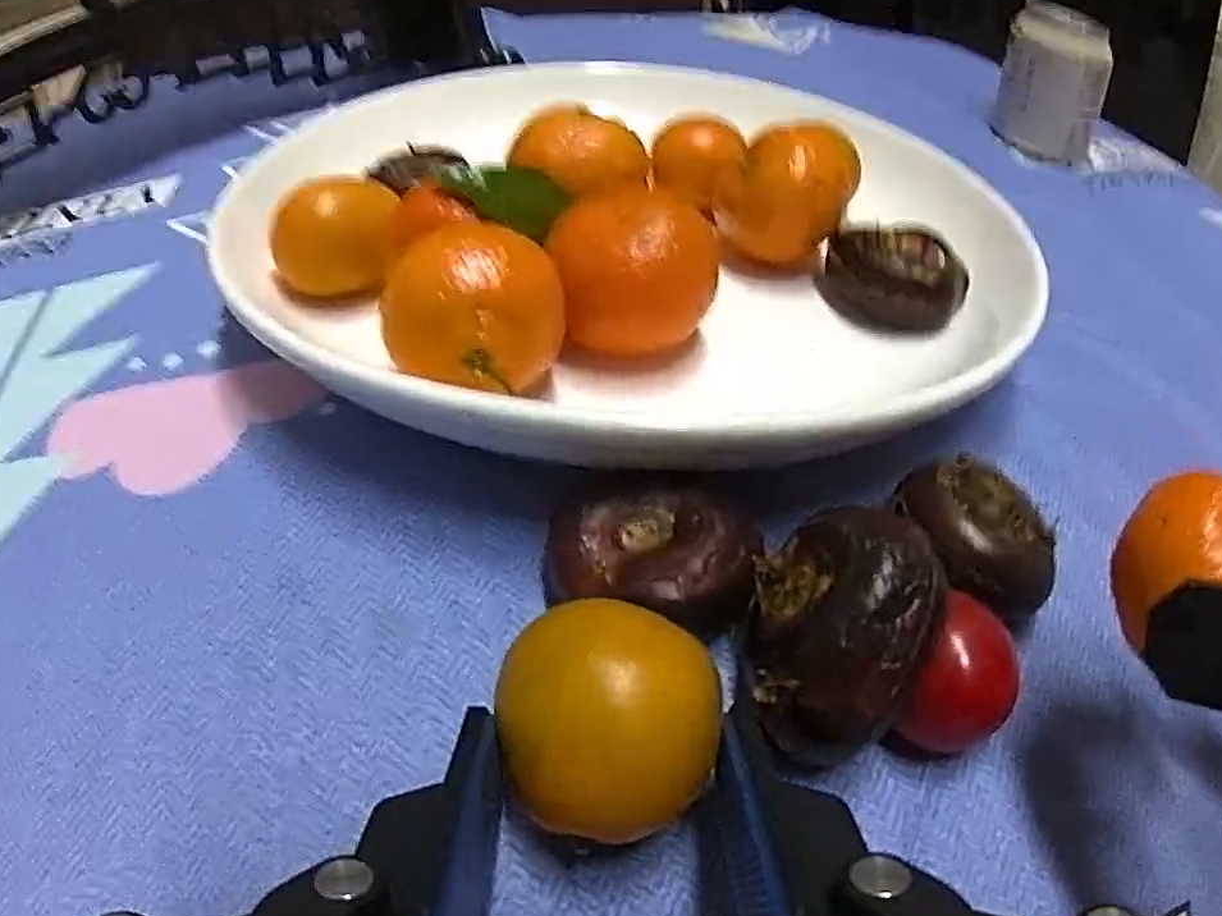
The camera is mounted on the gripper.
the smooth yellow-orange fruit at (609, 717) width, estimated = 33 millimetres
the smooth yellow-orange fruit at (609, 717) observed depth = 104 millimetres
